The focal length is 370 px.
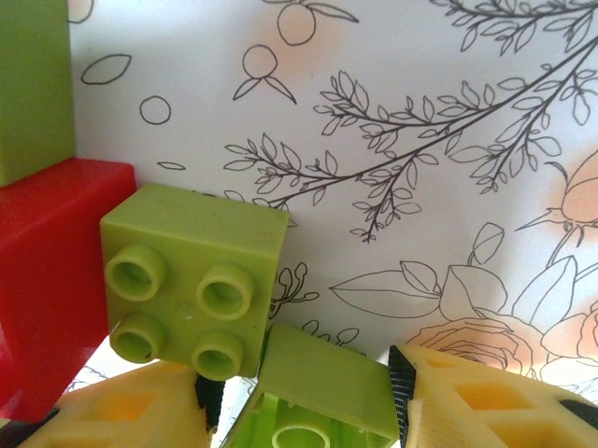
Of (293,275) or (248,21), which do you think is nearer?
(248,21)

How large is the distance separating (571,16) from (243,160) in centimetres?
6.2

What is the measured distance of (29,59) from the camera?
6.0cm

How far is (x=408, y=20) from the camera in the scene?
61 mm

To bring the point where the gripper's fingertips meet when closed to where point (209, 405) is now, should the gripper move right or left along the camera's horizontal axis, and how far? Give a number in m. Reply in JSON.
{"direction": "left", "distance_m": 0.022}

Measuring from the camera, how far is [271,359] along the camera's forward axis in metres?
0.081

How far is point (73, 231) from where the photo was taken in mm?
61

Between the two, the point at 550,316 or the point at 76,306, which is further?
the point at 550,316

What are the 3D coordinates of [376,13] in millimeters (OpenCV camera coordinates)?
(13, -35, 61)

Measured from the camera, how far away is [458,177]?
0.072 meters

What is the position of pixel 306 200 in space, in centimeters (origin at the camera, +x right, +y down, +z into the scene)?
(0.1, -0.5, 7.7)

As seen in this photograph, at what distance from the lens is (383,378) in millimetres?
89

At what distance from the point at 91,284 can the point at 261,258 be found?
3.3 cm

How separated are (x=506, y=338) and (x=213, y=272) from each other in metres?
0.074

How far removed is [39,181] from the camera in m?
0.064

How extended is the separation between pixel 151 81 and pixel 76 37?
0.015m

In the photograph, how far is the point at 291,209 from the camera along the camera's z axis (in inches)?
3.10

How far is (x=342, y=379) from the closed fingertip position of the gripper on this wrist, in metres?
0.013

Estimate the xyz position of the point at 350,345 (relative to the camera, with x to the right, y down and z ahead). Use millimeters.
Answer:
(13, 32, 95)

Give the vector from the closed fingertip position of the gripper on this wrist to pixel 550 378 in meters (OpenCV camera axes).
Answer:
(0.064, 0.005, 0.001)

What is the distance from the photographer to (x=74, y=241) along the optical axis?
0.062 m

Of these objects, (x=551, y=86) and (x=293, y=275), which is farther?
(x=293, y=275)

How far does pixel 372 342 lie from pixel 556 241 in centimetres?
4.8

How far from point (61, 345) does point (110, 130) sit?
4.2cm
